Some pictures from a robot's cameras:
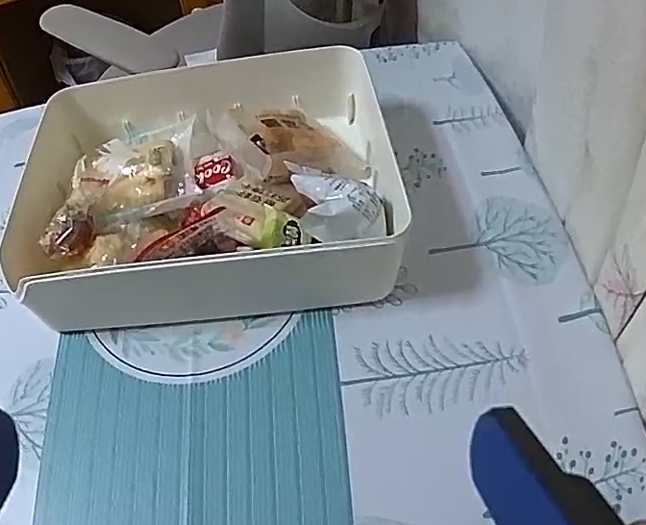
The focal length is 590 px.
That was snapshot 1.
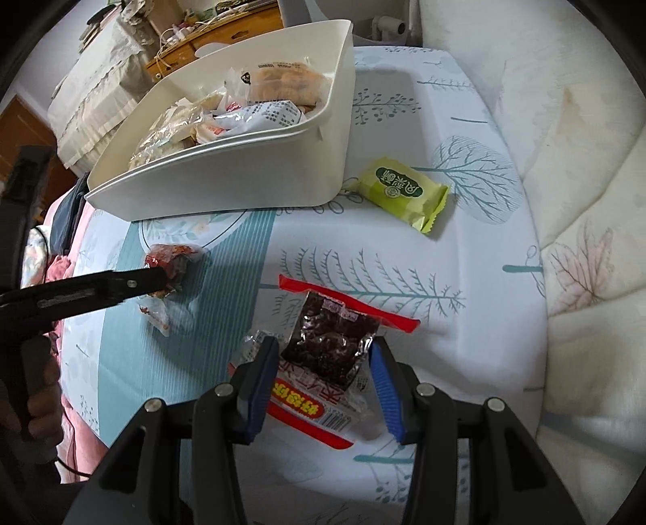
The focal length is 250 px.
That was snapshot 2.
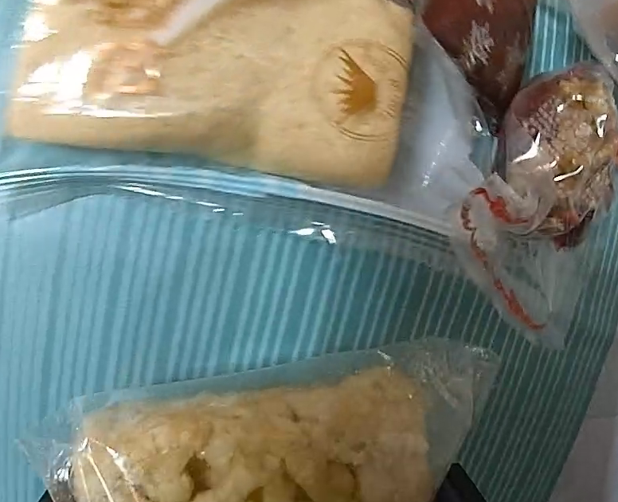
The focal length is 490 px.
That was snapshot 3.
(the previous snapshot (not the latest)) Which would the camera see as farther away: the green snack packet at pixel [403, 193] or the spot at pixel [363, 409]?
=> The green snack packet at pixel [403, 193]
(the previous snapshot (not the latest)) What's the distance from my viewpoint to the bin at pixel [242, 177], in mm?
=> 156 mm
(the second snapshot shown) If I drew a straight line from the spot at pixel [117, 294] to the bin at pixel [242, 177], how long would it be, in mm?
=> 112 mm
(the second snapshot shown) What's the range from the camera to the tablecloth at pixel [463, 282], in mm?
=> 157 mm
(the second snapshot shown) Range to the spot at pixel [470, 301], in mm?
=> 152 mm
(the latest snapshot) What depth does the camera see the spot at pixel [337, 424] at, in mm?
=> 90 mm
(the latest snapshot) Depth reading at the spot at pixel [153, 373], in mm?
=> 131 mm
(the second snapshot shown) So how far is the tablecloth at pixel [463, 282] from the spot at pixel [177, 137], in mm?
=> 327 mm
